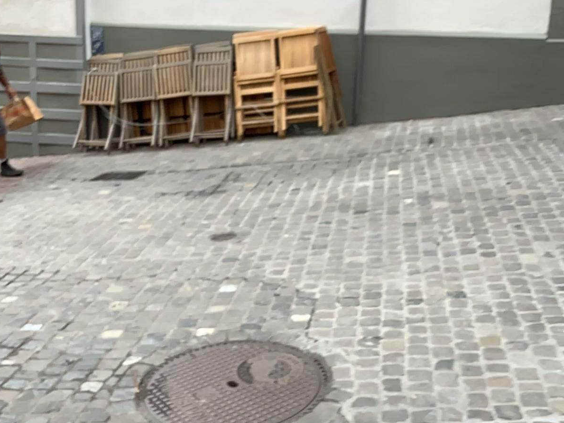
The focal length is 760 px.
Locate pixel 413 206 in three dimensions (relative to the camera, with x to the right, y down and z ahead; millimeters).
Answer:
(816, -32, 4784)

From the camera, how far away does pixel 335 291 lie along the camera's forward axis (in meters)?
3.66

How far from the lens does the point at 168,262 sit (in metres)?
4.30

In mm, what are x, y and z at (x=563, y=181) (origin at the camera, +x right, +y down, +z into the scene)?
(1771, -189, 4903)

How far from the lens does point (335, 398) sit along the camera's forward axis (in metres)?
2.73

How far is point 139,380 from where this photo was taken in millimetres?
2956

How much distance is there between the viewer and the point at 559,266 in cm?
371

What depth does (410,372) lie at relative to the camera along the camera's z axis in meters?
2.85

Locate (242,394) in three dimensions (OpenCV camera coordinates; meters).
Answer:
(-0.14, 0.67, 2.80)

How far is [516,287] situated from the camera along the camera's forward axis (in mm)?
3528

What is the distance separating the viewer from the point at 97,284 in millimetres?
4053

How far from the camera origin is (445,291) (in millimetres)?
3551

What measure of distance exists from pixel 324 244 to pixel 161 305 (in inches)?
42.1
